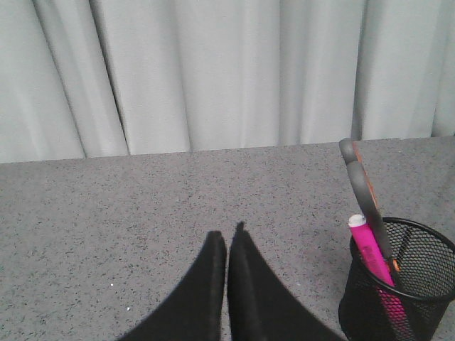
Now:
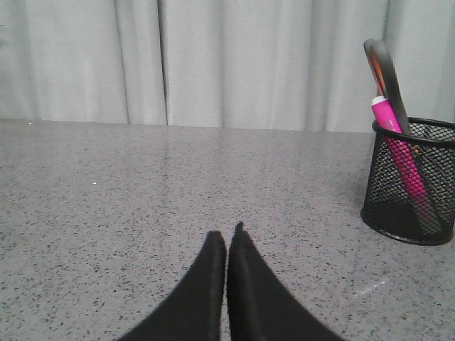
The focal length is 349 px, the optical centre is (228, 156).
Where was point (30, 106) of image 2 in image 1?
out of view
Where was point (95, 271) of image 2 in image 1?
out of view
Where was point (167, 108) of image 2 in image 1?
[126, 136]
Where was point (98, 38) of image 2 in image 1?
[31, 71]
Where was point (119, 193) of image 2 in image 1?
[80, 312]
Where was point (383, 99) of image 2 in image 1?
[362, 221]
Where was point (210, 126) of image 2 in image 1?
[176, 150]
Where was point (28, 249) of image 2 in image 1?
out of view
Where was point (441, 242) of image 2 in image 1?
out of view
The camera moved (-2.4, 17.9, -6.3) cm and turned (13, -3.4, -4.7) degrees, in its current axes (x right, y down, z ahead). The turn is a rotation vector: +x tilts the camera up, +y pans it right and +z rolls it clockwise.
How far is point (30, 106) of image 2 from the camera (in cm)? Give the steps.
Match in image 1: out of view, so can't triangulate
Depth ≈ 65.2 cm
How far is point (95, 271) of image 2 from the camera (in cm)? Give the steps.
Match in image 1: out of view, so can't triangulate
Depth ≈ 26.0 cm
